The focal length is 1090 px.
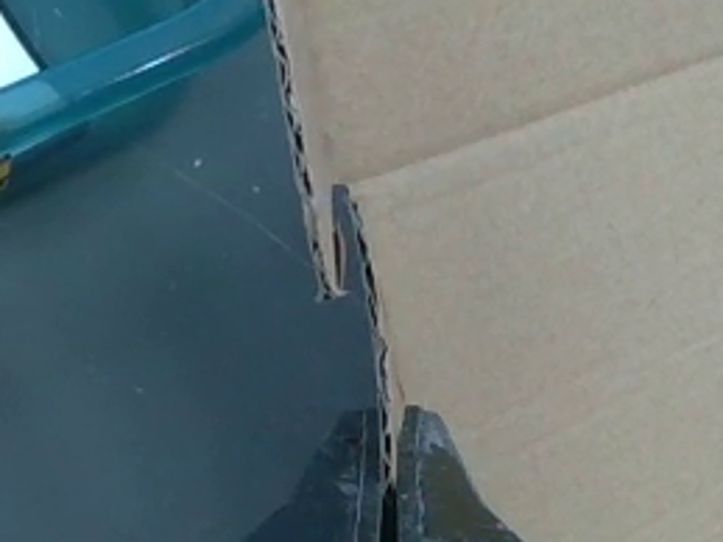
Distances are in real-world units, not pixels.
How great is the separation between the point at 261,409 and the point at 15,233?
91mm

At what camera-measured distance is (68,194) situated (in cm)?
33.9

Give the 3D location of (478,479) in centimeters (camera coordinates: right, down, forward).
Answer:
(1.8, 3.2, 16.9)

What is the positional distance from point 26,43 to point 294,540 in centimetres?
26.4

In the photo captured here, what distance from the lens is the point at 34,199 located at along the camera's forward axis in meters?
0.34

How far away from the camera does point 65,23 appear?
14.41 inches

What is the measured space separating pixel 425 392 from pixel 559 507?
38mm

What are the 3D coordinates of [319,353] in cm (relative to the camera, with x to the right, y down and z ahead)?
(-1.3, 2.5, 33.5)

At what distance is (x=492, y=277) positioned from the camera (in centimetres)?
16.7

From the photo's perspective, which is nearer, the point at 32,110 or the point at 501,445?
the point at 501,445

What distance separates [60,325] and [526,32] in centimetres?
20.0

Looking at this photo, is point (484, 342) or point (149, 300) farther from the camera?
point (149, 300)

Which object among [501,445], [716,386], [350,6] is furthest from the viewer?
[716,386]

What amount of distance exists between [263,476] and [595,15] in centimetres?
18.6

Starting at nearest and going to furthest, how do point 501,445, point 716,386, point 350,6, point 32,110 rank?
point 350,6 < point 501,445 < point 716,386 < point 32,110

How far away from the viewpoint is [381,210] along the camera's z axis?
15.6 centimetres

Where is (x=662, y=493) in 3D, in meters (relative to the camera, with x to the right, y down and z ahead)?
(0.054, 0.040, 0.193)

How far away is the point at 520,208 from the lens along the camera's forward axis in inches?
6.63

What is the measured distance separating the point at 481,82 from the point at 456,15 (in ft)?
0.04

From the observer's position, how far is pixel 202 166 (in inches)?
13.94

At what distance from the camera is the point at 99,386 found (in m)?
0.32

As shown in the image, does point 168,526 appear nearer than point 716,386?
No

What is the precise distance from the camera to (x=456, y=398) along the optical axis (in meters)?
0.17
